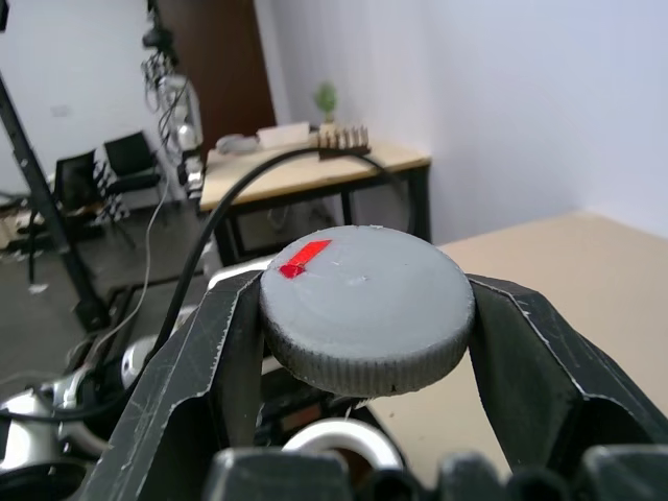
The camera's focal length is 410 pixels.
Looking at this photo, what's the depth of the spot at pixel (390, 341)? Roughly 0.080 m.
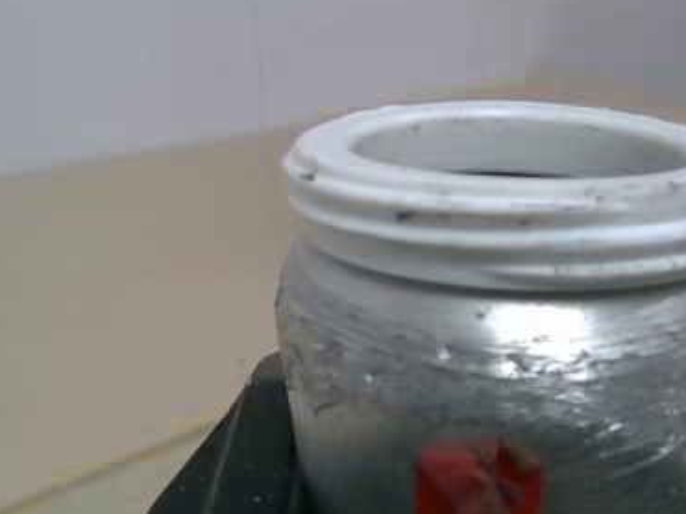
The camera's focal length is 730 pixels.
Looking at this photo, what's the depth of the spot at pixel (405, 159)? Roughly 0.076 m.
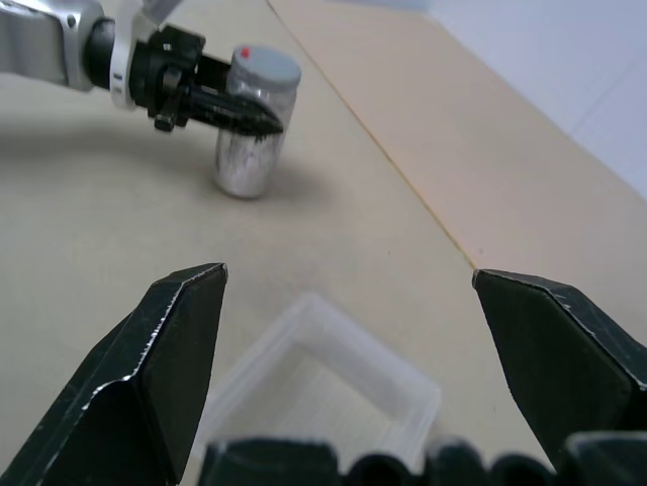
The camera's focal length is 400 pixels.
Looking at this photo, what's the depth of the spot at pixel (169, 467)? Roughly 0.066 m.
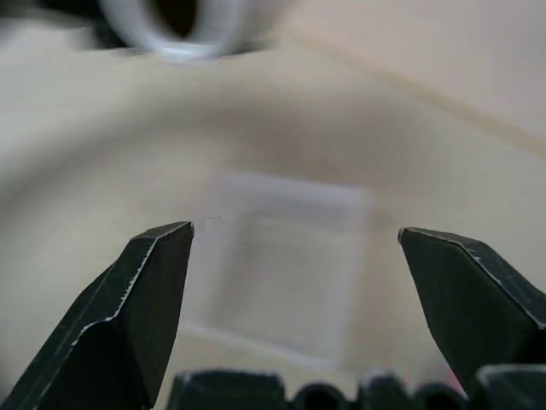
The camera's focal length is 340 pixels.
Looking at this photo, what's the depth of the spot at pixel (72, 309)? Roughly 0.060 m.
